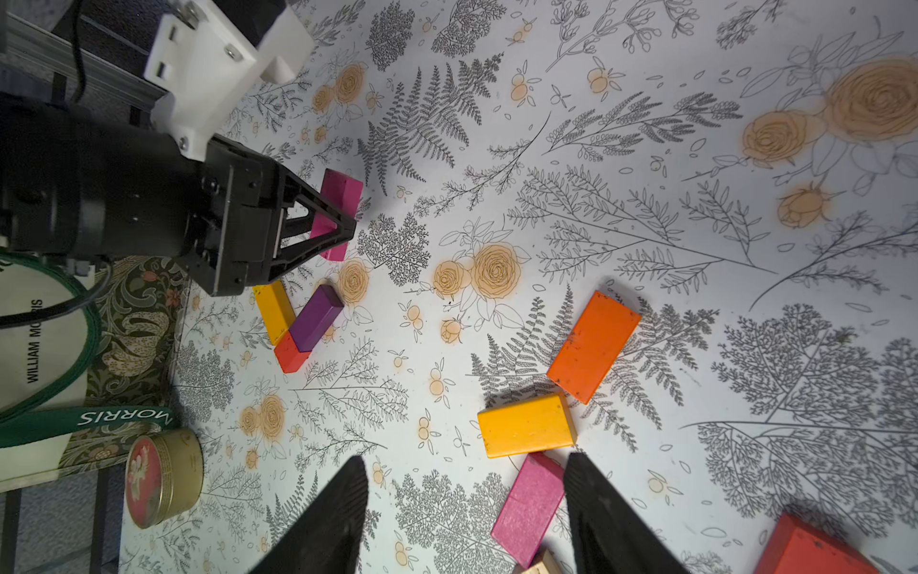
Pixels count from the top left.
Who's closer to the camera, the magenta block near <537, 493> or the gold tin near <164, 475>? the magenta block
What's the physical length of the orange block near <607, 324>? 0.059 m
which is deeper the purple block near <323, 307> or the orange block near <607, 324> the purple block
